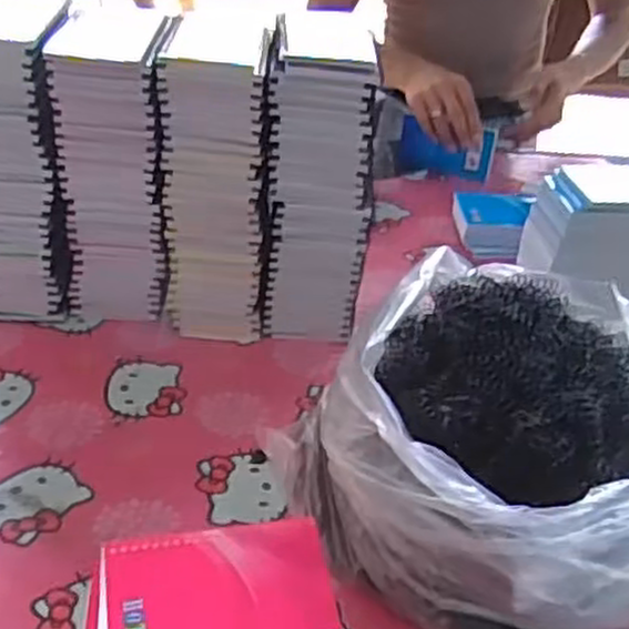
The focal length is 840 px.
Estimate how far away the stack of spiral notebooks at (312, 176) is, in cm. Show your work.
Endpoints: (326, 14), (310, 339)
True span ≈ 32.2 cm
Apparent span = sqrt((326 - 310)^2 + (339 - 14)^2) = 325 px
Depth = focal length * true span / apparent span = 840 * 32.2 / 325 = 83.2 cm
